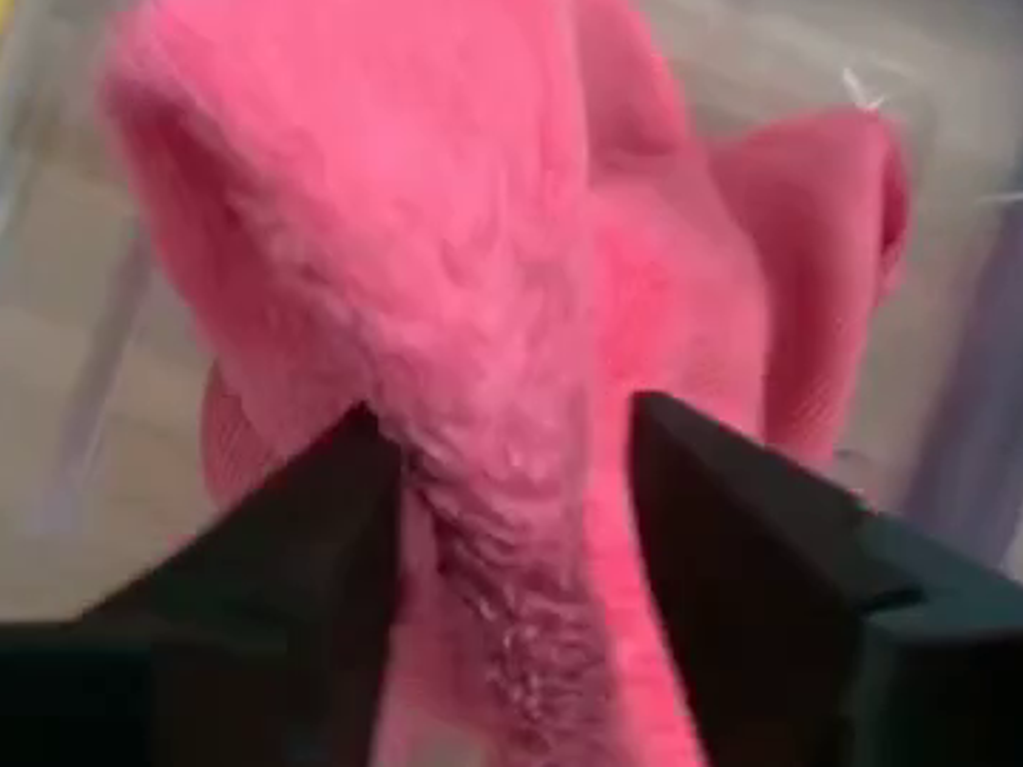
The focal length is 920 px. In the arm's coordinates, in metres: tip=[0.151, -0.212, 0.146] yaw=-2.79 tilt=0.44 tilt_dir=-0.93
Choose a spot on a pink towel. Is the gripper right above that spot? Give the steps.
Pink towel: at (453, 302)
Where the gripper would land: (528, 433)
Offset right in the picture ≈ -0.006 m
Offset up in the picture ≈ 0.015 m
Picture right, in the arm's axes = (cos(yaw), sin(yaw)) = (cos(-2.79), sin(-2.79)) = (-0.939, -0.344)
Picture up, in the arm's axes = (-sin(yaw), cos(yaw)) = (0.344, -0.939)
Move = offset right · picture right + offset up · picture up = -0.006 · (-0.939, -0.344) + 0.015 · (0.344, -0.939) = (0.011, -0.012) m
New position = tip + move = (0.151, -0.212) + (0.011, -0.012) = (0.162, -0.224) m
Distance to move = √(0.011² + (-0.012)²) = 0.016 m
Lined up (within 0.02 m)? 0.016 < 0.02, so yes
